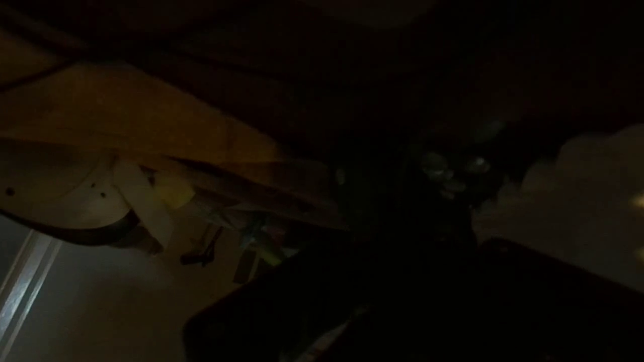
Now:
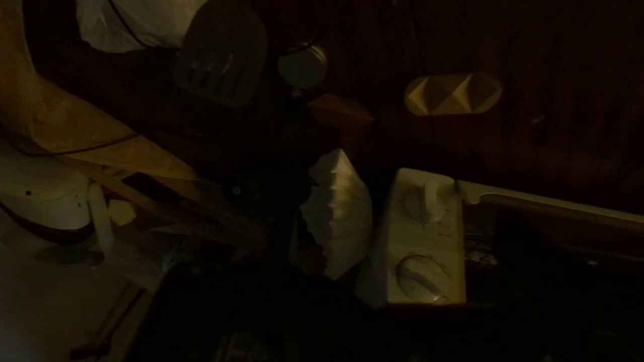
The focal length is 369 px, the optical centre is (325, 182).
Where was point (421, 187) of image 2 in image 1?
out of view
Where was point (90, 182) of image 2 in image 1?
[113, 159]
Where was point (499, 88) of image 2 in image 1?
out of view
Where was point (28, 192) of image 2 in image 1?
[10, 190]
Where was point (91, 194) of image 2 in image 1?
[118, 176]
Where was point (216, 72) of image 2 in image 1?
out of view
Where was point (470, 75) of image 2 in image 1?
out of view
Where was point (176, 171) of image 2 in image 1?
[238, 149]
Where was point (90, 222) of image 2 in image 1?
[130, 211]
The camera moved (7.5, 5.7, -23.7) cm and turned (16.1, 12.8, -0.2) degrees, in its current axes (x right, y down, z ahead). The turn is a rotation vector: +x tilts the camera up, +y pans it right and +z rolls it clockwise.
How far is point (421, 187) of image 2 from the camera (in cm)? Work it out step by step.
In image 1: out of view, so can't triangulate
Depth ≈ 35.5 cm
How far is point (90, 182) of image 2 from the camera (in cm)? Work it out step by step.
In image 1: (113, 159)
Lens distortion: small
With the camera's turn undone = (113, 159) rotated by (-16.1, -12.8, 0.2) degrees = (-23, 269)
Disparity in x = -23 − 90 = -113 px
Pixels from centre = -23 − 325 = -348 px
Depth = (focal length × move right − pixels from centre × move ahead) / disparity = (369 × 7.5 − (-348) × (-23.7)) / (-113) = (2767.5 − 8247.6) / (-113) = -5480.1 / (-113) = 48.5 cm
